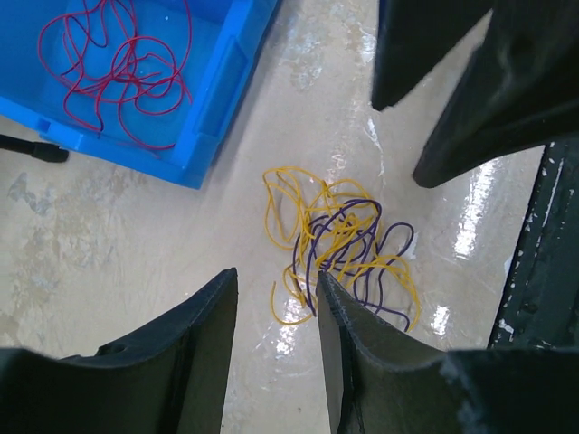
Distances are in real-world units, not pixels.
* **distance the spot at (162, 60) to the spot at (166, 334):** 301 mm
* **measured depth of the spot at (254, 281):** 294 mm
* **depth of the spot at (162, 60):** 314 mm
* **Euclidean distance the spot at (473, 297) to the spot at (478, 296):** 3 mm
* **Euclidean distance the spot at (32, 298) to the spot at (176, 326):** 358 mm
